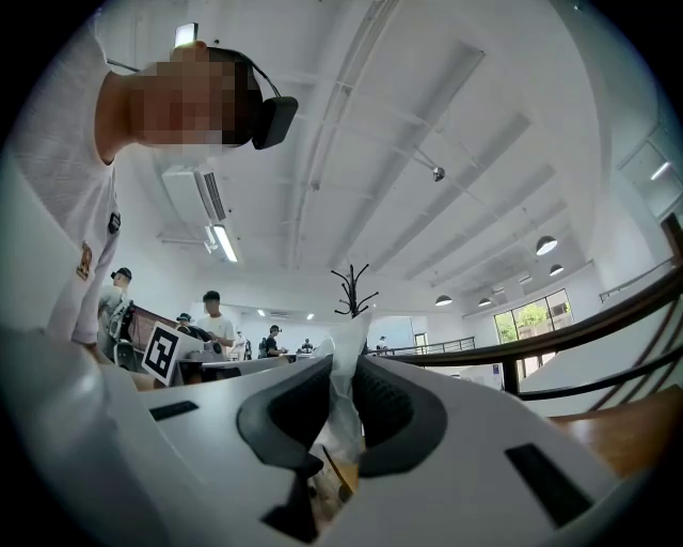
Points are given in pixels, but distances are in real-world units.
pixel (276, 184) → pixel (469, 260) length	6.7 m.
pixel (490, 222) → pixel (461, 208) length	1.2 m.
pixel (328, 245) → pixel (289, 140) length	2.9 m.
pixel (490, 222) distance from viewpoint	3.5 m.
